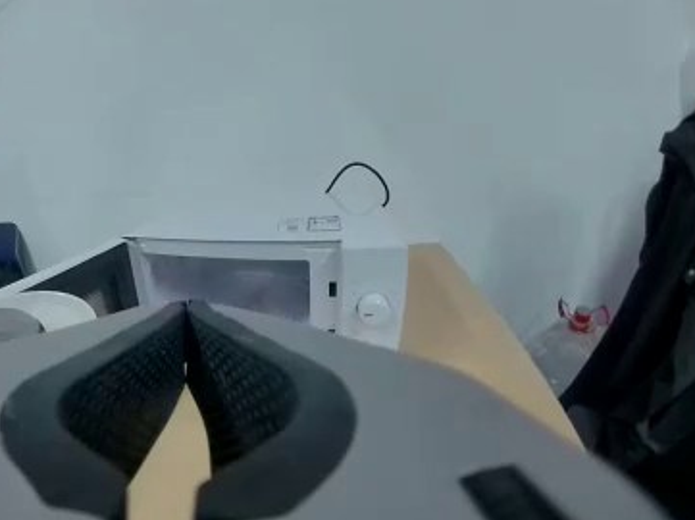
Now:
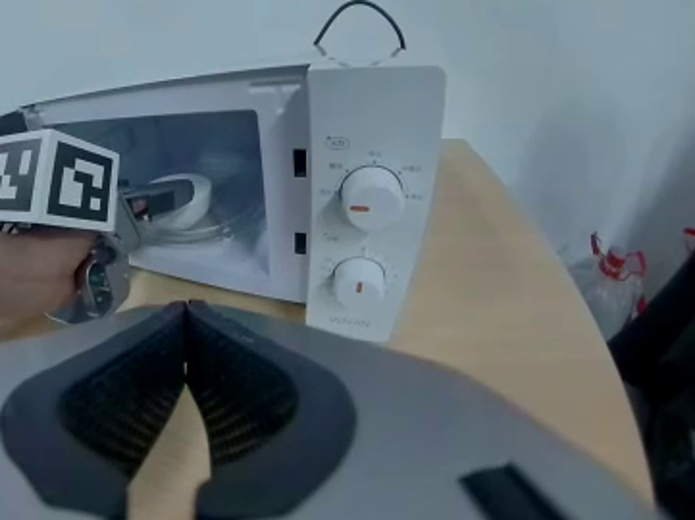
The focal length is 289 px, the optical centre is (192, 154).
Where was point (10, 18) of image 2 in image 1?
[48, 121]
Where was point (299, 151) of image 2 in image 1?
[332, 283]
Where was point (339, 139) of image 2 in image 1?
[357, 278]
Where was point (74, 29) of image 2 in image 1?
[111, 143]
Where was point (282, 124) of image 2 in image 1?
[323, 268]
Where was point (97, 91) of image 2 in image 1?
[197, 238]
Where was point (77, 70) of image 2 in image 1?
[110, 178]
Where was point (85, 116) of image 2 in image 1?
[183, 252]
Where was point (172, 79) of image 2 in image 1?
[257, 239]
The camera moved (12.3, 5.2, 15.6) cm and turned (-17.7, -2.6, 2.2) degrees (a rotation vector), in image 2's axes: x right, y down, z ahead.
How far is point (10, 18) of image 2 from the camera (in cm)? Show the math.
Same point in image 1: (48, 121)
Lens distortion: too large to triangulate
Estimated depth: about 98.5 cm
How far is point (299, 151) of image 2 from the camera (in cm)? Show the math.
Same point in image 1: (332, 283)
Lens distortion: too large to triangulate
Estimated depth: about 20.4 cm
